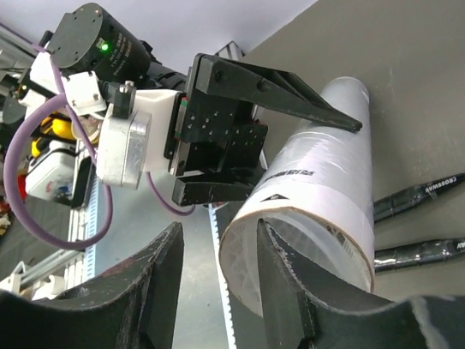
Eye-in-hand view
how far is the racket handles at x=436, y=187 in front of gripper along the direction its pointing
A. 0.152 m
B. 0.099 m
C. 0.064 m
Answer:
A
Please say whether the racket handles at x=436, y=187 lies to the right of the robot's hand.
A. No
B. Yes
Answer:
B
